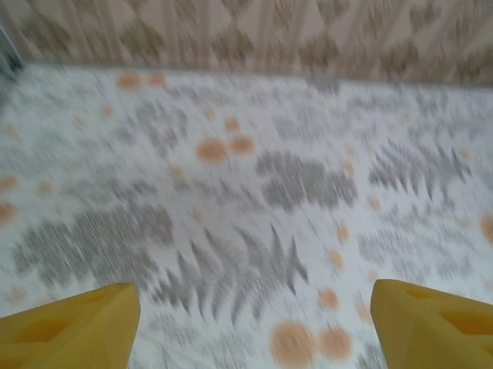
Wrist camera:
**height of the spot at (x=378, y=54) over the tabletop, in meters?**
0.028 metres

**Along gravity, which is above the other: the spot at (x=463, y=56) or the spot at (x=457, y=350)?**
the spot at (x=457, y=350)

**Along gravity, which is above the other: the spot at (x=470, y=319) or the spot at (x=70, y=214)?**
the spot at (x=470, y=319)

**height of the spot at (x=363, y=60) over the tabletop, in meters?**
0.015 metres

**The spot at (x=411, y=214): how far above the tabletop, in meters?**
0.000 metres

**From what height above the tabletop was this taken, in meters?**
0.304 metres

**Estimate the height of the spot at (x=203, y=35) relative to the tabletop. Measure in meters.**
0.039 metres

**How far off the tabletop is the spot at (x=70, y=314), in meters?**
0.227 metres

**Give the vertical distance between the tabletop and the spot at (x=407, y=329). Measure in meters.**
0.226 metres

